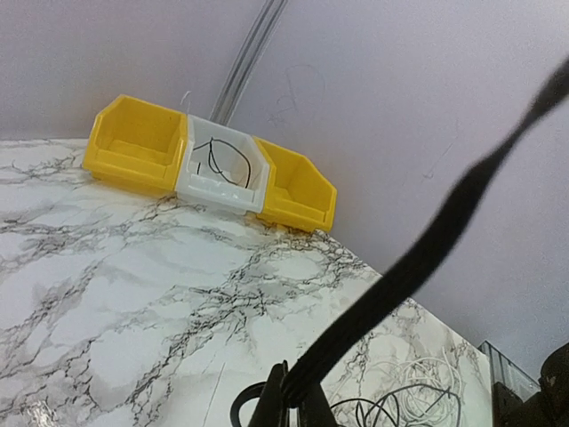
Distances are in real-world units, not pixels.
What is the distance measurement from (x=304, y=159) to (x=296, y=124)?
0.081 meters

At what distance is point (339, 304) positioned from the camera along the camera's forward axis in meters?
0.351

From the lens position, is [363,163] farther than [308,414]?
Yes

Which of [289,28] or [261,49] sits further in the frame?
[261,49]

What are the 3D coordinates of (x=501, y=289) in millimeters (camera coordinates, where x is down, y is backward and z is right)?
(121, -422, 366)

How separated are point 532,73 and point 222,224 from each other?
1.774 ft

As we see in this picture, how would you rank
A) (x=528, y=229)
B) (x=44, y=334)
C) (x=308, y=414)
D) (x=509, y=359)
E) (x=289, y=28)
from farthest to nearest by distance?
(x=289, y=28)
(x=509, y=359)
(x=528, y=229)
(x=44, y=334)
(x=308, y=414)

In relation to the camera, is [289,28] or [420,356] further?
[289,28]

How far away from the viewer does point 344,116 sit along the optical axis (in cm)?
52.7

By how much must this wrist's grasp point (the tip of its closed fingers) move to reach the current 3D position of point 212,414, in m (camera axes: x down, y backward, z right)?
(0.078, -0.076, -0.053)

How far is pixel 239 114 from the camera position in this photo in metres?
0.647

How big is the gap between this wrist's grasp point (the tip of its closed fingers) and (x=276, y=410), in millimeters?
30

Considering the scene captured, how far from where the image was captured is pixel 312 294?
0.342 m

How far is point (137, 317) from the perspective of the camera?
20.7 centimetres

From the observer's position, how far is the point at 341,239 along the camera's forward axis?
1.843 ft

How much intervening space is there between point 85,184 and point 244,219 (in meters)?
0.223

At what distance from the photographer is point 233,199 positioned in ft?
1.258

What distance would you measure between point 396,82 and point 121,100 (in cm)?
45.4

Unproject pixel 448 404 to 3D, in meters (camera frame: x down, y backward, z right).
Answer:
(0.211, -0.266, 0.181)

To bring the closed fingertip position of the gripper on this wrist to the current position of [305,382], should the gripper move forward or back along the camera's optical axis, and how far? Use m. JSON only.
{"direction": "back", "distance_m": 0.018}

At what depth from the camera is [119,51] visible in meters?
0.378

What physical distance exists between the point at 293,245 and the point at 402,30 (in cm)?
42.2

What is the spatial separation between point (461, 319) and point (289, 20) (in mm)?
689

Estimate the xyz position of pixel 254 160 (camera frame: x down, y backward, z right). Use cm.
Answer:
(-8.9, -44.5, -5.3)

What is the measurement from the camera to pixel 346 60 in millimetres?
504

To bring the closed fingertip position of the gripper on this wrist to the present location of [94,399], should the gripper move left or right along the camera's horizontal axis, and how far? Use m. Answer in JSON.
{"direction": "left", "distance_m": 0.122}

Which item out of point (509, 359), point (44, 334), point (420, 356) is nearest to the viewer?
point (44, 334)
